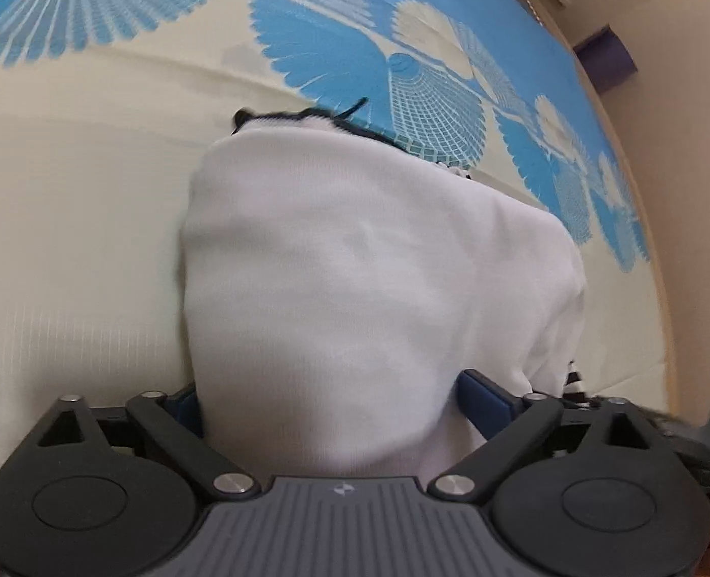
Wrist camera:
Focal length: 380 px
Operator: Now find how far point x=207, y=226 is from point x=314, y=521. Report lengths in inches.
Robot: 4 in.
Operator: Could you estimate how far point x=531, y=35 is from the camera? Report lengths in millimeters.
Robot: 711 mm.
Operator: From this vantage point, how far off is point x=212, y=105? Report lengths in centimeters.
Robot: 19 cm.
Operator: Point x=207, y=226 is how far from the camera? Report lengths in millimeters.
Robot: 128 mm.
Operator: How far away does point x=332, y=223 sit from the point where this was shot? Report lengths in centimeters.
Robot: 13 cm.
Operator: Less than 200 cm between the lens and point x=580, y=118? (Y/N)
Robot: Y.
